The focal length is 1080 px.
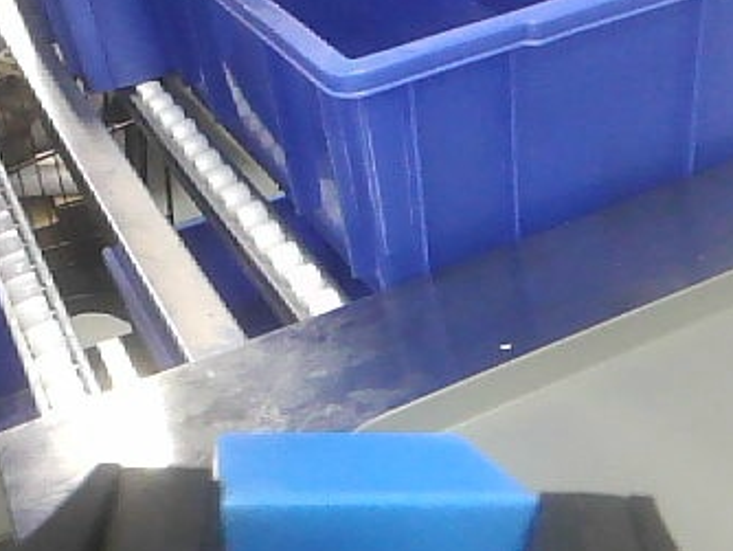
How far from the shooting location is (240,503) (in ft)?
0.354

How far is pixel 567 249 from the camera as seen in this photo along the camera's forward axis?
0.655m

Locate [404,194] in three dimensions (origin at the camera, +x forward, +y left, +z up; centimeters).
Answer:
(63.5, -2.3, 4.7)

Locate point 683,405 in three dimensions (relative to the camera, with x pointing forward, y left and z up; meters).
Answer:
(0.490, -0.142, -0.058)

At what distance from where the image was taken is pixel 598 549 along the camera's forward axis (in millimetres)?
108

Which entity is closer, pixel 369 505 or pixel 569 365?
pixel 369 505

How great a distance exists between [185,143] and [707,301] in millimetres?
500

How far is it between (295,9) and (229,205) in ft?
0.859

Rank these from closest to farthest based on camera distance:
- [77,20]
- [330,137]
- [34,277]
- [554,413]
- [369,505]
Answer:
[369,505]
[554,413]
[330,137]
[34,277]
[77,20]

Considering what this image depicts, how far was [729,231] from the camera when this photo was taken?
25.33 inches

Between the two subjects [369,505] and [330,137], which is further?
[330,137]

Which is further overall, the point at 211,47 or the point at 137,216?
the point at 211,47

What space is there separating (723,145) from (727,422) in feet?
1.008

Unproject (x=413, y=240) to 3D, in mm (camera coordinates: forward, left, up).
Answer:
(652, -28, 21)

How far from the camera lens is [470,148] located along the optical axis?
640 mm

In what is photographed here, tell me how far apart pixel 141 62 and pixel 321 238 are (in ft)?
1.072

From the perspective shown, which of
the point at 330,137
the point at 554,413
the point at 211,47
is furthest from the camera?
the point at 211,47

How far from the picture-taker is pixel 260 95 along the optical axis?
2.484 ft

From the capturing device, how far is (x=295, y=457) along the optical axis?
0.129m

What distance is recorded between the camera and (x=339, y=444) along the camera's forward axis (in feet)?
0.452

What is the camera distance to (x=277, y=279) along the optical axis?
737 mm

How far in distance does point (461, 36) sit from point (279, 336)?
19.3cm

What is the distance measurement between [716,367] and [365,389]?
0.555 feet
